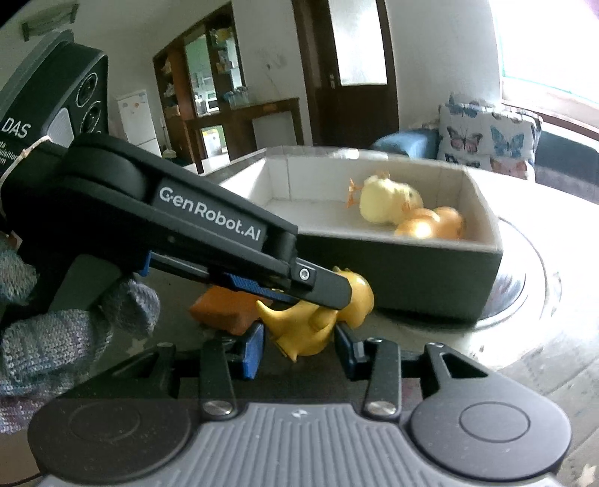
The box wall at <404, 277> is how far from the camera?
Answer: 193 millimeters
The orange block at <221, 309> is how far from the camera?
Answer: 215 millimeters
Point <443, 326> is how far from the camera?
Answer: 196 millimeters
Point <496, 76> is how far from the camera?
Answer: 1152 millimeters
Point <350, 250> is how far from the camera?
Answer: 196 millimeters
